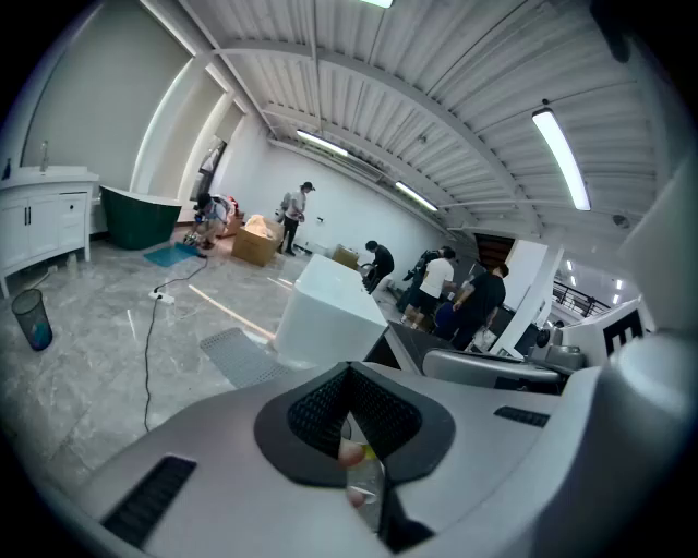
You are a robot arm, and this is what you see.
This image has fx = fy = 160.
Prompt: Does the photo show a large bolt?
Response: no

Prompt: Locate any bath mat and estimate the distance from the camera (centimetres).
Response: (x=242, y=354), 96 cm

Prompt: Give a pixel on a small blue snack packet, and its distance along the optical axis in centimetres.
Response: I don't see a small blue snack packet.

